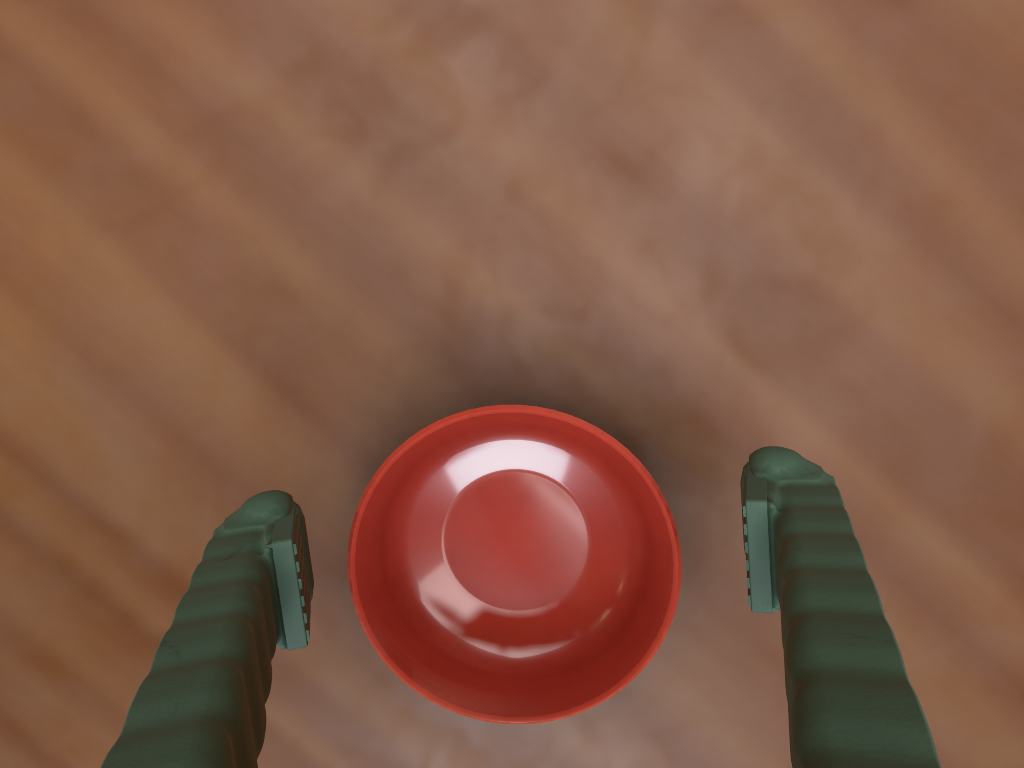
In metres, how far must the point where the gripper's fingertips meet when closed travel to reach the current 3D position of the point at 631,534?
0.056

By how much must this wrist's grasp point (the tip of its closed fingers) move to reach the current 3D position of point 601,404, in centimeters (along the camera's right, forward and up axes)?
(3.2, 4.2, 4.0)

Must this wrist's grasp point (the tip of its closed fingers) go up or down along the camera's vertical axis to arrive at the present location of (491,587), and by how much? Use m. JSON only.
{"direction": "down", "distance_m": 0.035}

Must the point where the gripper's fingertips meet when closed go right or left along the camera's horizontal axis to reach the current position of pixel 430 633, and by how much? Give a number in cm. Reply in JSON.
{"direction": "left", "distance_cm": 3.6}

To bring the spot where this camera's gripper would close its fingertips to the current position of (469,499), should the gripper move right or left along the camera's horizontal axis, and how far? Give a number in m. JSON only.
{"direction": "left", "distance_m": 0.021}

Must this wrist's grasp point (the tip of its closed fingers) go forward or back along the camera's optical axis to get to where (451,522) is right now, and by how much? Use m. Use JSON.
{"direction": "forward", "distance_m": 0.044}

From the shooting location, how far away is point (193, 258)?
0.271 m

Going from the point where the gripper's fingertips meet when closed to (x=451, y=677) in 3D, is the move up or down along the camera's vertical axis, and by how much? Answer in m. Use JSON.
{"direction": "down", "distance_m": 0.065}

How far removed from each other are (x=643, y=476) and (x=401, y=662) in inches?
4.48

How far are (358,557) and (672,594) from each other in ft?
0.374

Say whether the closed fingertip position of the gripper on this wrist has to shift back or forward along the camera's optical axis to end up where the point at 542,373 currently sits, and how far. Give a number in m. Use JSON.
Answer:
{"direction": "forward", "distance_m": 0.042}

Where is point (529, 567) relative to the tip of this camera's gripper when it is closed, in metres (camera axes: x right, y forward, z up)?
(0.003, 0.045, -0.026)

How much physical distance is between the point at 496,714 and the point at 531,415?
113mm

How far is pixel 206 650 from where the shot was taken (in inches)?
5.34

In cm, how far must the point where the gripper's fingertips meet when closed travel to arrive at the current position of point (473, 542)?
5.1

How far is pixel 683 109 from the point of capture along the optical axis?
0.255 meters

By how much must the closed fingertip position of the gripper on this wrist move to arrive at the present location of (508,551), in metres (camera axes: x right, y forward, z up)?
(-0.005, 0.045, -0.019)

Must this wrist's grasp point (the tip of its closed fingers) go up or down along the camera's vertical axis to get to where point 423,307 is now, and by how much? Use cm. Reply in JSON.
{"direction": "up", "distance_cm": 7.8}

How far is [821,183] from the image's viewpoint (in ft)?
0.838

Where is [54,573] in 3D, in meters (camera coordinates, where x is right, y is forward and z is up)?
(-0.196, 0.293, -0.081)
